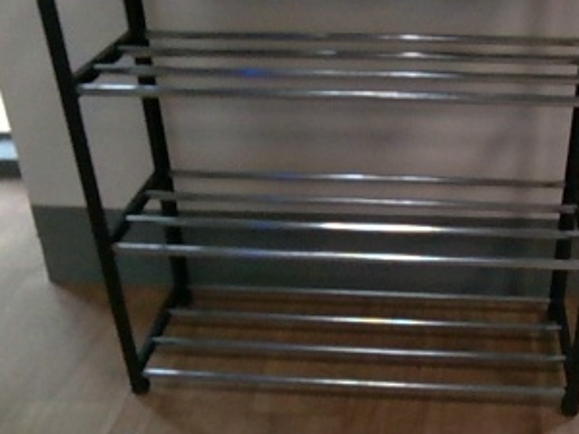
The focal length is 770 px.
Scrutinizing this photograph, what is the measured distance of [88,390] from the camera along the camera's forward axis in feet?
3.018

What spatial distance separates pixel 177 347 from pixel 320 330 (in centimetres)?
17.8

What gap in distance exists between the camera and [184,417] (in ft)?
2.823

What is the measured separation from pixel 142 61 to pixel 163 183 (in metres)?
0.172

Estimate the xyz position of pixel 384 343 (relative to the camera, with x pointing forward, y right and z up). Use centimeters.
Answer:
(95.0, 11.8, -15.8)

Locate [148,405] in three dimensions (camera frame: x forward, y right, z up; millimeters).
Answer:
(885, -158, -214)

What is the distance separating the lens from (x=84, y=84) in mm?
770

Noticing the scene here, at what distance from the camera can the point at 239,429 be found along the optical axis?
0.837 m

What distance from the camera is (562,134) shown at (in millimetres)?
910

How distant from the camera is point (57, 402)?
2.963 ft

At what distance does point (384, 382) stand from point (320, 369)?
0.284 ft

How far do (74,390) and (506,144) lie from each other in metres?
0.589

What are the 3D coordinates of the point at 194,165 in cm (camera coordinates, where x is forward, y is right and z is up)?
(102.6, -11.8, 6.4)

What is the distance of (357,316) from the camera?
1.004 m

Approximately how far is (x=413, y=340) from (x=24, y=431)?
17.96 inches

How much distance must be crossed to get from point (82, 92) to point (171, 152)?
0.278m

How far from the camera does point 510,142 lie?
92.4 centimetres

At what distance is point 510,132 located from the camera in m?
0.920
